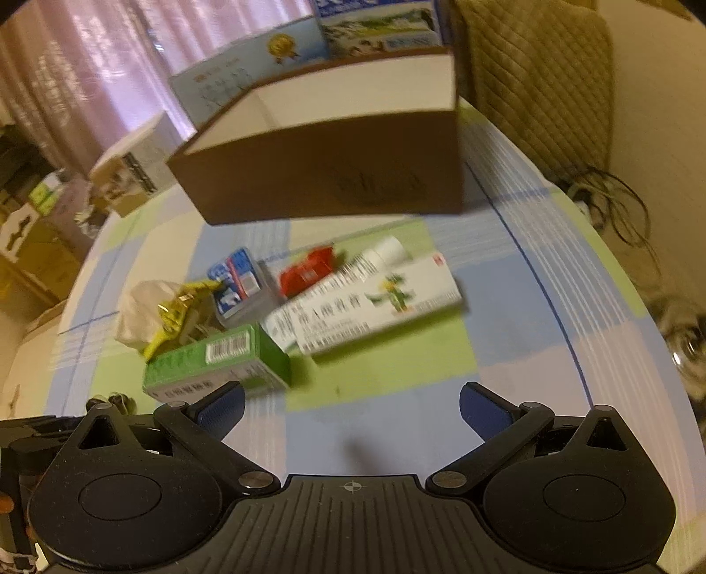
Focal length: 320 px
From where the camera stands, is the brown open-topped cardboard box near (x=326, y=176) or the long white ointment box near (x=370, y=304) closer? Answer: The long white ointment box.
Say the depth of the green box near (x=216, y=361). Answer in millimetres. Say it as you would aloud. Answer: Two hundred eighteen millimetres.
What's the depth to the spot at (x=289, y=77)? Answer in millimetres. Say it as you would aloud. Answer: Four hundred thirty-six millimetres.
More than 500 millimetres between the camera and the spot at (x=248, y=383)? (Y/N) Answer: N.
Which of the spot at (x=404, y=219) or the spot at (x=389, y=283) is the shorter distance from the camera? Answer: The spot at (x=389, y=283).
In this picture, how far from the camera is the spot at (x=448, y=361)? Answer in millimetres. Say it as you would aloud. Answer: Two hundred thirty-one millimetres.
